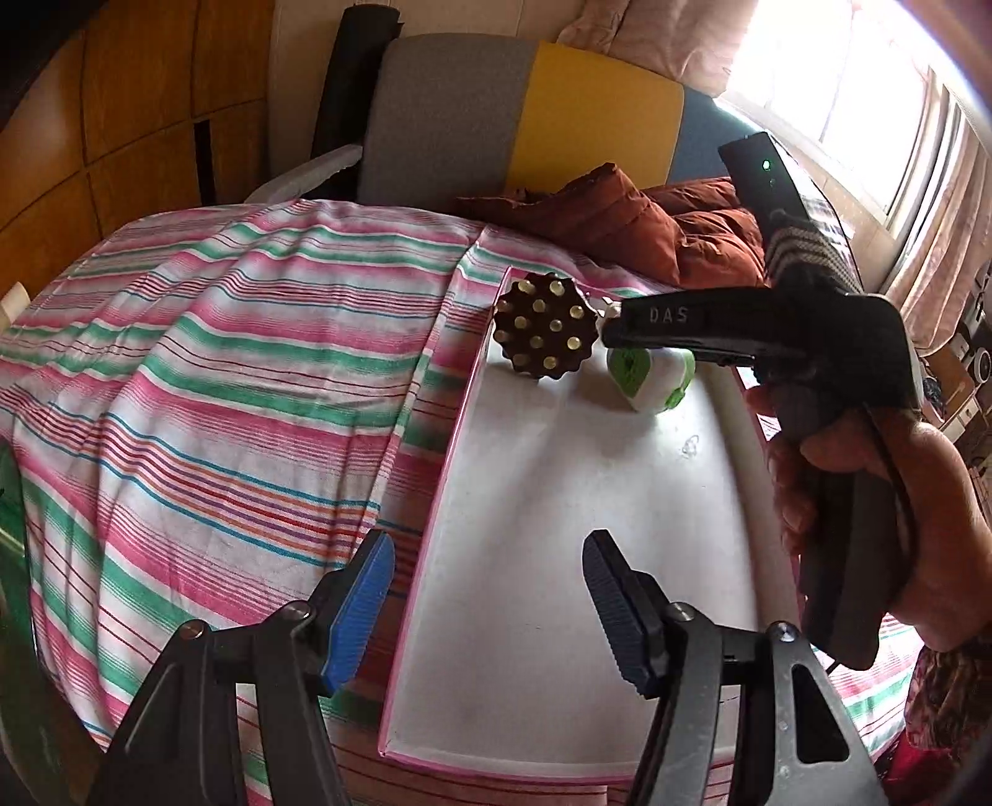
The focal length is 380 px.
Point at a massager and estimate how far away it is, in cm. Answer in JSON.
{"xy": [546, 326], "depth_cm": 21.1}
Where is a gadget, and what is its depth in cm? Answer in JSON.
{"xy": [651, 379], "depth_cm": 20.5}
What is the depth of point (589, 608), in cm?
15.1
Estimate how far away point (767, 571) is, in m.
0.16
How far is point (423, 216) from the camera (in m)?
0.38
